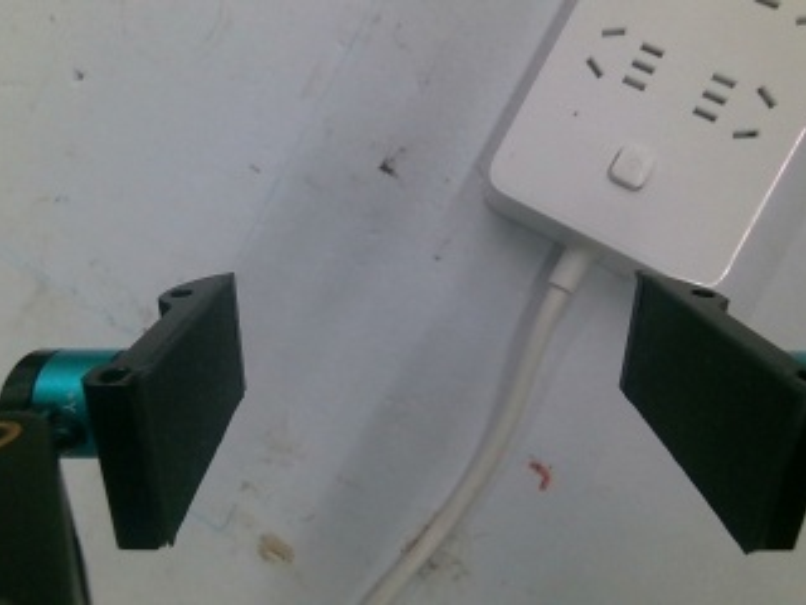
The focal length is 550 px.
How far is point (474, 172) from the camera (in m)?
0.221
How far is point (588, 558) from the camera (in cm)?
20.5
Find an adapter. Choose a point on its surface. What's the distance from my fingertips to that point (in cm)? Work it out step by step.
Where the fingertips would meet: at (432, 338), depth ≈ 11.4 cm
Adapter: at (681, 89), depth ≈ 18.2 cm
Ahead = object depth - fingertip depth = 18.2 - 11.4 = 6.8 cm
Right of the fingertips ≈ 9.0 cm
Down from the fingertips ≈ -7.9 cm
Distance = √(ahead² + right² + down²) = √(6.8² + 9.0² + (-7.9)²) = 13.8 cm
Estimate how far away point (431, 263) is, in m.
0.222
